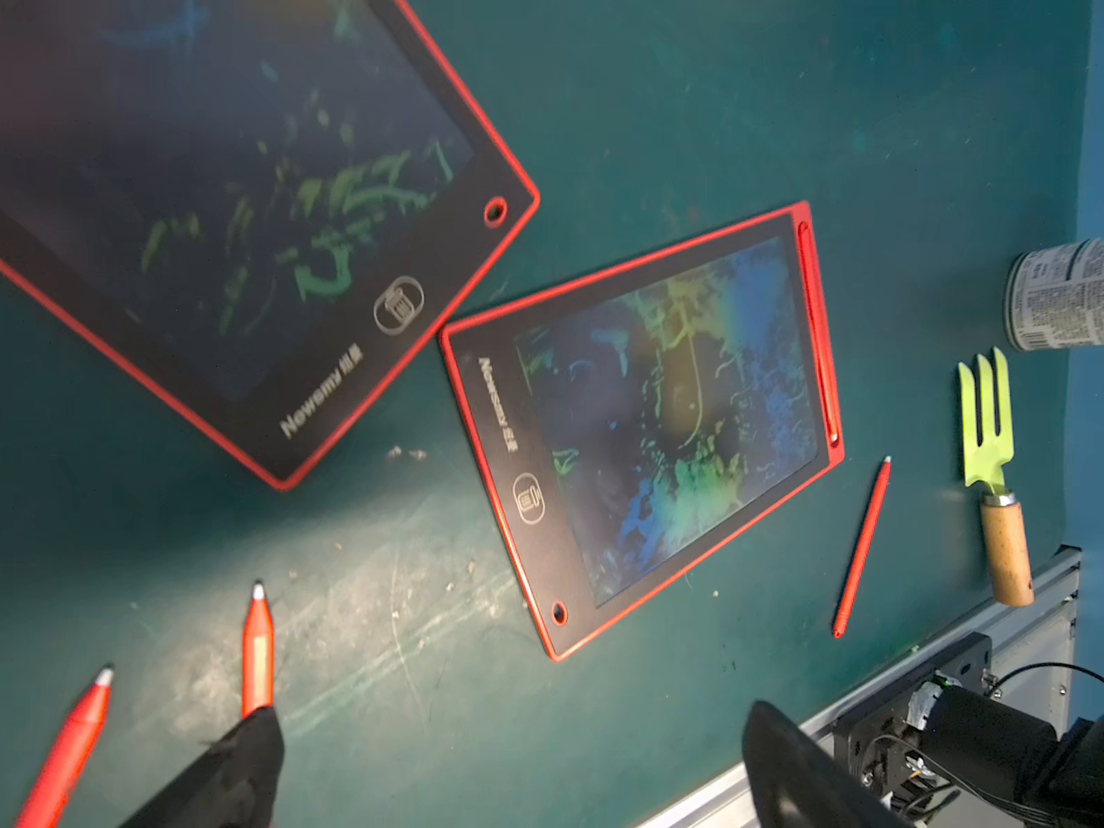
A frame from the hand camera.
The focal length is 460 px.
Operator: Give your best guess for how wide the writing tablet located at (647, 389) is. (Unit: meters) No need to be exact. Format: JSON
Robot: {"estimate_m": 0.15}
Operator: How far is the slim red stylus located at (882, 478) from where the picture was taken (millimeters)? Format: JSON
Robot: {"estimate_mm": 302}
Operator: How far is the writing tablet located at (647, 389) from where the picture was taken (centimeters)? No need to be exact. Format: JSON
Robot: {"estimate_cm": 22}
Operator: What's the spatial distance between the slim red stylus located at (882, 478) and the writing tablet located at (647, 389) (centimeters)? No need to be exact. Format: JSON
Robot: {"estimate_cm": 20}
